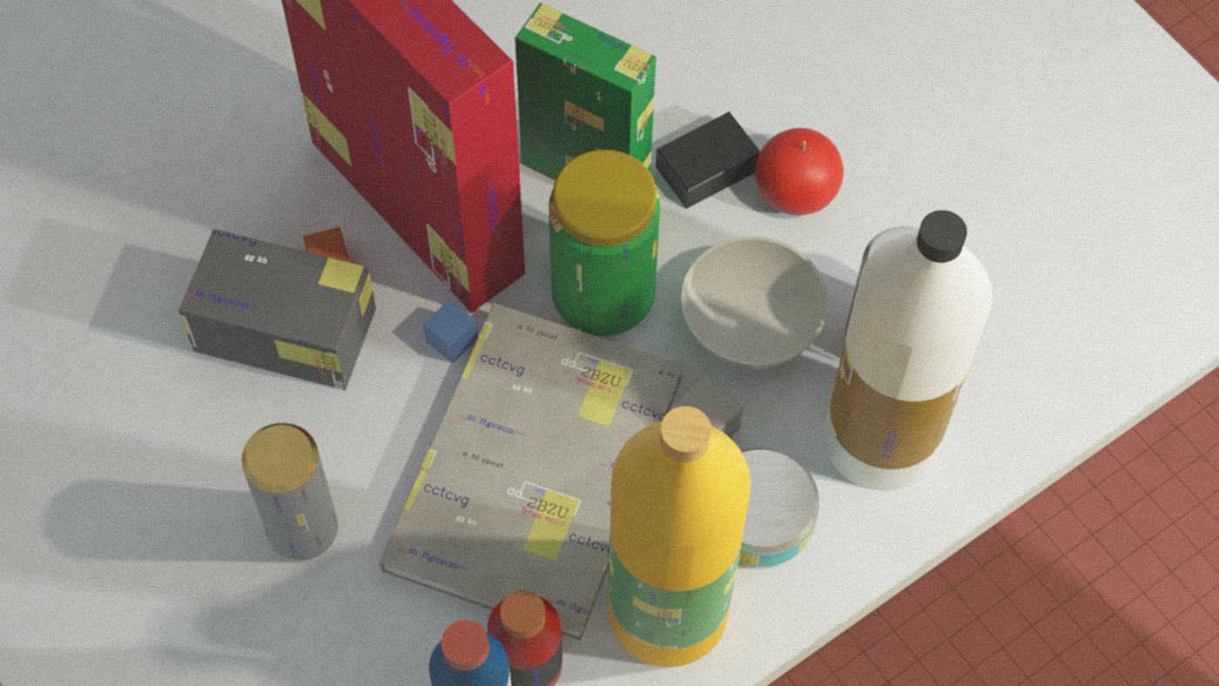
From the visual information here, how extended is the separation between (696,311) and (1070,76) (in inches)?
15.66

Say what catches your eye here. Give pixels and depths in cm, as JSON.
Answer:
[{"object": "jar", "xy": [603, 242], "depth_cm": 148.2}, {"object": "can", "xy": [777, 508], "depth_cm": 150.5}]

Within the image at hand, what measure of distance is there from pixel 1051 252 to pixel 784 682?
783 mm

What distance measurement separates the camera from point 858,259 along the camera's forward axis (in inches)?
64.69

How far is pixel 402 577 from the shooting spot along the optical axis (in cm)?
151.4

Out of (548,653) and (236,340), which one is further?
(236,340)

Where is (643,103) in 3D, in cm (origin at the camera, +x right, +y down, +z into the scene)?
(2.6, -18.0, 154.8)

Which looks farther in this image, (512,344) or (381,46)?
(512,344)

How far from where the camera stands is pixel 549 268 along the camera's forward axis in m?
1.637

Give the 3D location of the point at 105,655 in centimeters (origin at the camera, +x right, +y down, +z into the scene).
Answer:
(-36.3, 22.5, 148.6)

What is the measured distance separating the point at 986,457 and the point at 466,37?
51.4cm

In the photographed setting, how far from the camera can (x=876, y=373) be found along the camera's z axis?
4.585ft

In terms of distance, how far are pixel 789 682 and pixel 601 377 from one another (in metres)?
0.807

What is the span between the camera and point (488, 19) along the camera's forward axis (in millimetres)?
1749

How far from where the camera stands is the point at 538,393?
156.5 centimetres

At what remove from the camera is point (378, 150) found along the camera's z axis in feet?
5.089

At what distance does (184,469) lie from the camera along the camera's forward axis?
1554mm
